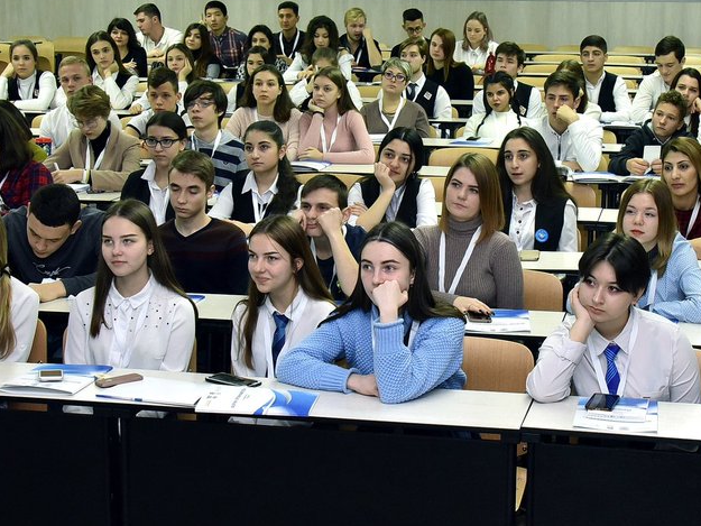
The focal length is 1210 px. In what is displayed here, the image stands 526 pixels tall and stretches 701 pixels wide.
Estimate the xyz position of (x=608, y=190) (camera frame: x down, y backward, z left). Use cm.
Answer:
(-42, -692, -150)

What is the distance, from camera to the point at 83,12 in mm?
15132

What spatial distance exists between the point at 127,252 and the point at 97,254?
113 centimetres

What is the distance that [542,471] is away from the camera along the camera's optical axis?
294 cm

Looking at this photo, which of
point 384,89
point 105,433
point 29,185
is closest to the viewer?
point 105,433

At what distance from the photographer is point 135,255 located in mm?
3895

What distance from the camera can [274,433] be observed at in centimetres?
308

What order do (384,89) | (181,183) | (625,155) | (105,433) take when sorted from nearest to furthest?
1. (105,433)
2. (181,183)
3. (625,155)
4. (384,89)

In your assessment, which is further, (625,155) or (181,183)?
(625,155)

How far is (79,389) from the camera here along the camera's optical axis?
3335 millimetres

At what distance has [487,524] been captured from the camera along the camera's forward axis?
2.98m

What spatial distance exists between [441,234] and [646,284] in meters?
1.51

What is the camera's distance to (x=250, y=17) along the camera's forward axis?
14696 mm

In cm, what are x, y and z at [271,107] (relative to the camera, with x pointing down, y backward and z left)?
(-100, -777, 50)

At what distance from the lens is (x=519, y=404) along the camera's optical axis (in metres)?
3.19

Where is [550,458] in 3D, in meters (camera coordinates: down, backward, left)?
(0.48, -2.93, -0.49)

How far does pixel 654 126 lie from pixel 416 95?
2662 millimetres

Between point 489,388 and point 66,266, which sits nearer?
point 489,388

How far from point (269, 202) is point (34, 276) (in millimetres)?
1301

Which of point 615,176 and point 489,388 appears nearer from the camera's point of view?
point 489,388

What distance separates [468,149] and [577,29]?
682 cm

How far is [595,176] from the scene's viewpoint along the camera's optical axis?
6872 millimetres

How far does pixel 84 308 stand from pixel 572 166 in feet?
13.3
